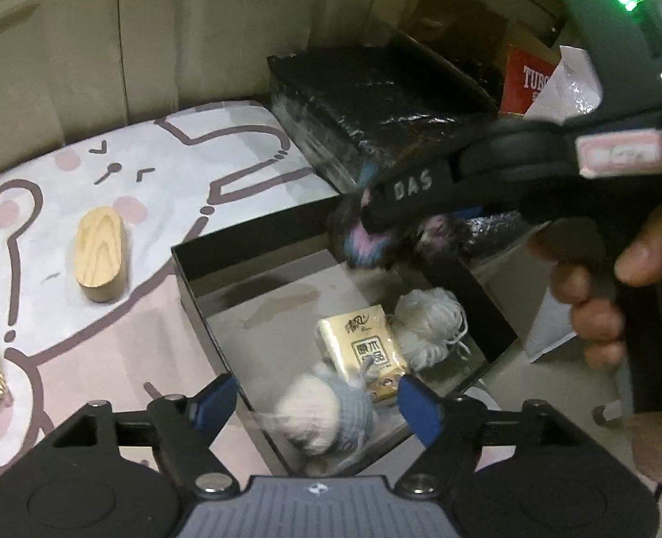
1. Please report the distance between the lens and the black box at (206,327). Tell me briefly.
The black box at (206,327) sits 0.187 m from the camera.
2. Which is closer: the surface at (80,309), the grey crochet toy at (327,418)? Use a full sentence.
When the surface at (80,309) and the grey crochet toy at (327,418) are compared by distance to the camera, the closer is the grey crochet toy at (327,418).
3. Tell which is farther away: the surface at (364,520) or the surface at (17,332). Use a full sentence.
From the camera's viewpoint, the farther of the surface at (364,520) and the surface at (17,332) is the surface at (17,332).
